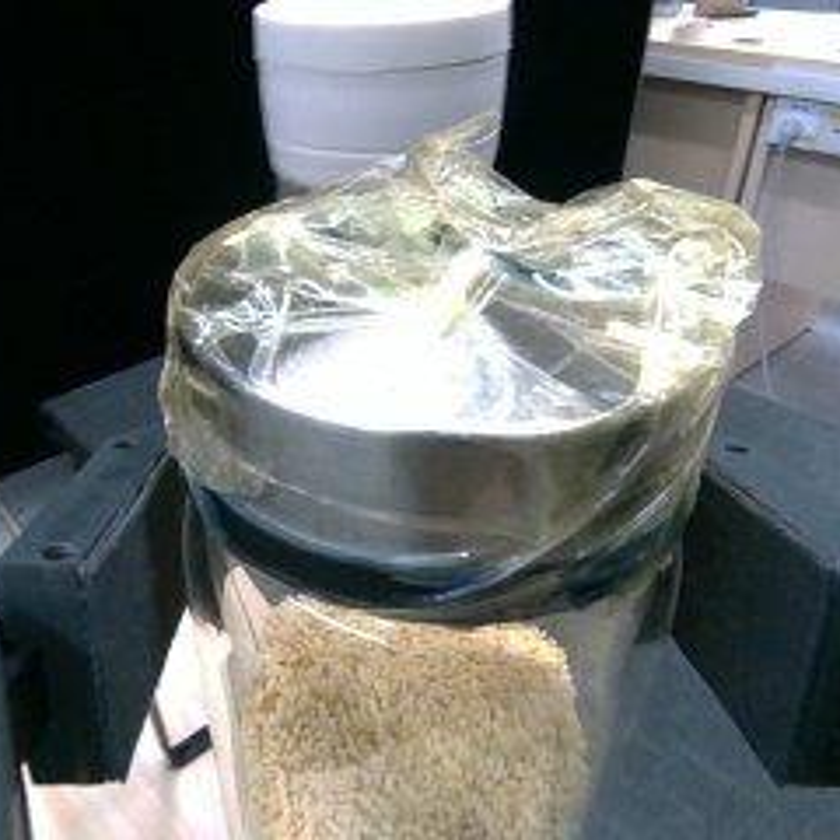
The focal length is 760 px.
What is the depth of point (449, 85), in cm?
15.9
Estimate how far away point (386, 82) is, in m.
0.156
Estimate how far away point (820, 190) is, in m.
1.427
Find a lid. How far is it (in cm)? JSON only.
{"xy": [351, 36], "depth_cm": 15.2}
